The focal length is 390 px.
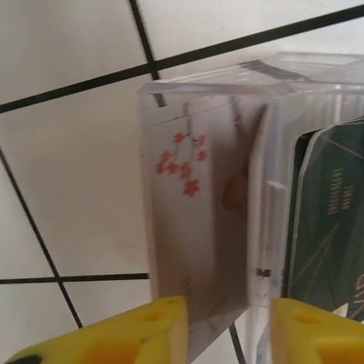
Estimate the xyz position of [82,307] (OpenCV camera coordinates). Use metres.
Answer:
(-0.058, 0.074, 0.236)

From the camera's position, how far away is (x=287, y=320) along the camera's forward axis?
0.076m

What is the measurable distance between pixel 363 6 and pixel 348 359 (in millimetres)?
108

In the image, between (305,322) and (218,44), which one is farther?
(218,44)

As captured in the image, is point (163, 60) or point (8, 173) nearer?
point (163, 60)

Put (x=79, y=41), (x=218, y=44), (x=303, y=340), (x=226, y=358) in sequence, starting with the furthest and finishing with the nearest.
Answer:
(x=226, y=358)
(x=79, y=41)
(x=218, y=44)
(x=303, y=340)

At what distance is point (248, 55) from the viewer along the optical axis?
0.461 ft

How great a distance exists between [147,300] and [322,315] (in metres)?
0.148

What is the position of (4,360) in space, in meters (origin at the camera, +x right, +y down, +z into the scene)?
(-0.127, 0.128, 0.292)

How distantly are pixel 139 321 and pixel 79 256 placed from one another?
147mm

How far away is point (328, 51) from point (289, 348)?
0.102 meters

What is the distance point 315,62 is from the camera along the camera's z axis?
128 mm

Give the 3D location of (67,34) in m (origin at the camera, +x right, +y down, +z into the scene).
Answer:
(-0.048, -0.062, 0.167)

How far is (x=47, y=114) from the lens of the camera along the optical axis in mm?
188

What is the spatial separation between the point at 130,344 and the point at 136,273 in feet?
0.449

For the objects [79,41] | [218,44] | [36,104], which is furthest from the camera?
[36,104]

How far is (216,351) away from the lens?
8.21 inches

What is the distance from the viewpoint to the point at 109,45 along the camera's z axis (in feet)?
0.528

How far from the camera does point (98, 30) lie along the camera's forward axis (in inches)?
6.31

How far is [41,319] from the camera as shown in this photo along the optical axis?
256 millimetres

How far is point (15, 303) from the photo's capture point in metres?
0.259

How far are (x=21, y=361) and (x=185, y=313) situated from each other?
1.46 inches

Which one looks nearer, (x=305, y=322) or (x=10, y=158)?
(x=305, y=322)
